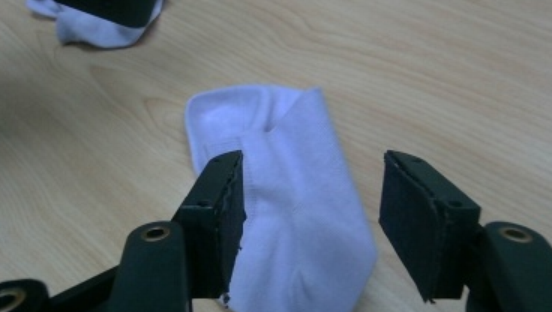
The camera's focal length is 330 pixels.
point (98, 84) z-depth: 22 cm.
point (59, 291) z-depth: 14 cm.
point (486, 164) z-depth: 17 cm.
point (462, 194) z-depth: 7 cm.
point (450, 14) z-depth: 24 cm.
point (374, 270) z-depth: 14 cm.
